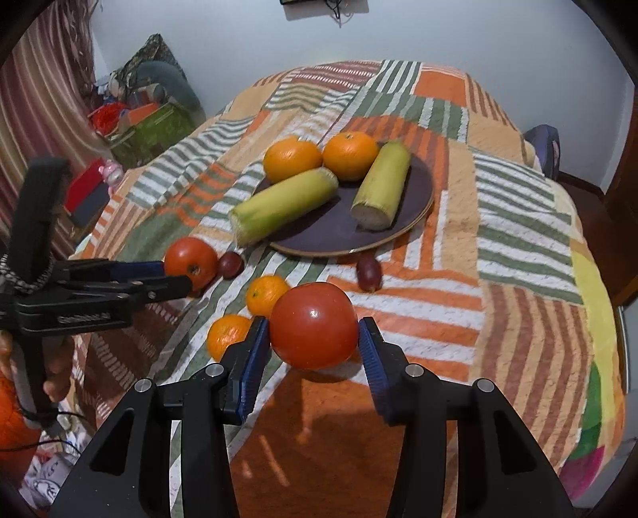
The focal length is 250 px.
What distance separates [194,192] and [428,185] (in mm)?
299

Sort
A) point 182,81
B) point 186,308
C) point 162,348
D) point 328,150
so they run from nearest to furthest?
1. point 162,348
2. point 186,308
3. point 328,150
4. point 182,81

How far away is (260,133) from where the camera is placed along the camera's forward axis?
373mm

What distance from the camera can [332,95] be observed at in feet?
1.378

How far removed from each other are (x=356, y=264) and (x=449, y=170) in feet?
0.561

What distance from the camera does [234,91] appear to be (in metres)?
1.166

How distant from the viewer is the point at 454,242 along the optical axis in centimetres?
18.6

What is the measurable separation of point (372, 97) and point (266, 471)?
0.540 m

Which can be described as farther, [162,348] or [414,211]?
[414,211]

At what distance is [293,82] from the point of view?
1.433 feet

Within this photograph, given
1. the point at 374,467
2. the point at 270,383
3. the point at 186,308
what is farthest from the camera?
the point at 186,308

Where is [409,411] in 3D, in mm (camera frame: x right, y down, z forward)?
(30, 45, 62)

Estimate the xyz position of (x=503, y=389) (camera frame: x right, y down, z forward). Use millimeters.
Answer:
(122, 80, 107)

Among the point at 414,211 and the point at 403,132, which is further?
the point at 403,132

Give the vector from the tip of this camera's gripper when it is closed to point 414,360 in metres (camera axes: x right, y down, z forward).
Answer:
(0.061, 0.022, 0.003)

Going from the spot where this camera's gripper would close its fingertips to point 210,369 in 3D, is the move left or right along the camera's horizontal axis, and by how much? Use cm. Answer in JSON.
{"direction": "left", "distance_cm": 3.6}

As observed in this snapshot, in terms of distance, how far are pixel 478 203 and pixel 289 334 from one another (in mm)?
221

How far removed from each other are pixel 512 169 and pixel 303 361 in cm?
33.1

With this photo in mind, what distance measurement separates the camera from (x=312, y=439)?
10.9 centimetres

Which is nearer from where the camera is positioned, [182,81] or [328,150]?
[328,150]

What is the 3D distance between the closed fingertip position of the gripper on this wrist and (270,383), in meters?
0.047

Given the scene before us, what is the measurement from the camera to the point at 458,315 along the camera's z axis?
0.445 feet

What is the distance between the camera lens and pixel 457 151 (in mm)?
260

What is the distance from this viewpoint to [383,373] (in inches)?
3.06

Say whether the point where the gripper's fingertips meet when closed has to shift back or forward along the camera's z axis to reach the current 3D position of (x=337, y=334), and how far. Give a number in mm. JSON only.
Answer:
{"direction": "back", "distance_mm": 24}

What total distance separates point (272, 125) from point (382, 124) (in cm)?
18.9

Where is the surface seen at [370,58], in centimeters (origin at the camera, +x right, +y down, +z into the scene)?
(28.9, -101.9, 87.9)
